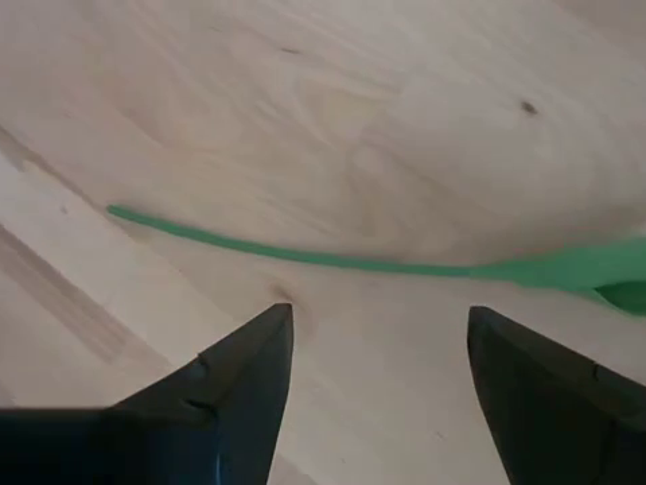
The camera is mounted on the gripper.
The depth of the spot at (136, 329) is 23.3 cm.
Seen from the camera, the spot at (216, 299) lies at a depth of 21.7 cm.
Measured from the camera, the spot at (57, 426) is 3.5 cm away.
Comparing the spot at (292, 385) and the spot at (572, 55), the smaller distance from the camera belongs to the spot at (572, 55).
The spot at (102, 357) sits 24.3 cm from the camera.
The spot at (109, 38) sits 20.5 cm from the camera.
